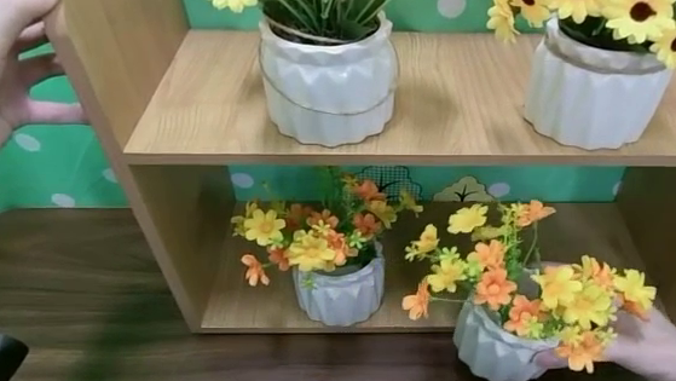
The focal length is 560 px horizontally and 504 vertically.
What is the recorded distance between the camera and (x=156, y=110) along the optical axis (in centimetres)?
44.6

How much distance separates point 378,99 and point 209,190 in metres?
0.298

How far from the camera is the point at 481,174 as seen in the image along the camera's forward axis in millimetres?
676

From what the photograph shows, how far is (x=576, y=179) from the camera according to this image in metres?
0.677

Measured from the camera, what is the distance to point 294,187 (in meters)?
0.688

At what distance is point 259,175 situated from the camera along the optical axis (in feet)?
2.227

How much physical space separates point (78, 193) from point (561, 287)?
1.936 ft

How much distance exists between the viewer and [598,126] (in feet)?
1.193

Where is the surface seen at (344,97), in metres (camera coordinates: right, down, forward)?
(0.005, -0.066, 0.367)

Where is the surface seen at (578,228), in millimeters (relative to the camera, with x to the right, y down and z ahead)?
(304, 54, 684)

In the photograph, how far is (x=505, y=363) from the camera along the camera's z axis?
440 mm

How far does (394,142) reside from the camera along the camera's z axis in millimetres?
401

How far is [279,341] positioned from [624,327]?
1.068 feet

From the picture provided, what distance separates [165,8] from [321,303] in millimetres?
319

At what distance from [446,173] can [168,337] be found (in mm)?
368

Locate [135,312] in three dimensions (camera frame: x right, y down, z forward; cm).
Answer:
(-21.2, 14.3, 61.5)

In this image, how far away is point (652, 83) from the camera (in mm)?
343
